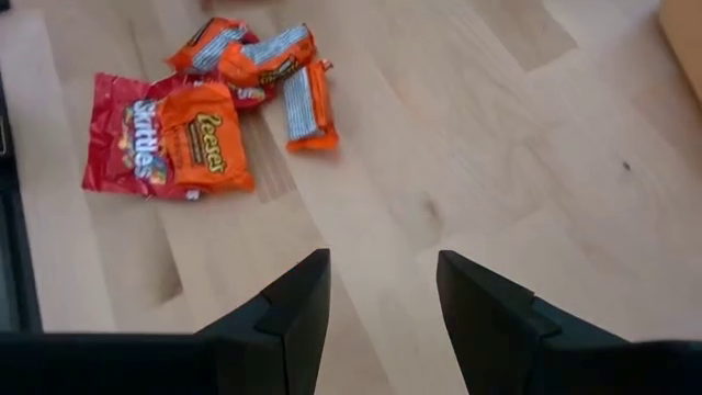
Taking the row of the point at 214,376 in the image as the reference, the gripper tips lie above it.
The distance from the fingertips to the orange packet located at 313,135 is 0.150 m.
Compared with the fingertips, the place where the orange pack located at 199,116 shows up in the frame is higher.
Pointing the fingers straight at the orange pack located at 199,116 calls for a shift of 0.116 m left and 0.025 m up.
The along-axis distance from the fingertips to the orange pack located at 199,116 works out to 0.146 m.
